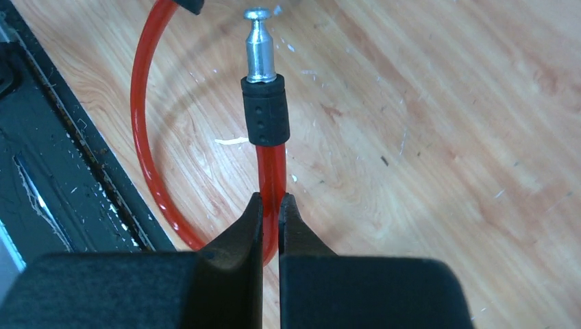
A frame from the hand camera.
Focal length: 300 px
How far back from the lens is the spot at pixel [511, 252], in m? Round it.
0.25 m.
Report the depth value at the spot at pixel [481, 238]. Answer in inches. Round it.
10 in.
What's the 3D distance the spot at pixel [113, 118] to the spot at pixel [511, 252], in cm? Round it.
40 cm.
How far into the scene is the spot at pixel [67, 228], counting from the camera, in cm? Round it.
31 cm.
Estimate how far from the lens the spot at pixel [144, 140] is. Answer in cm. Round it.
29 cm.
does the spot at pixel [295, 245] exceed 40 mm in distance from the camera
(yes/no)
Yes.
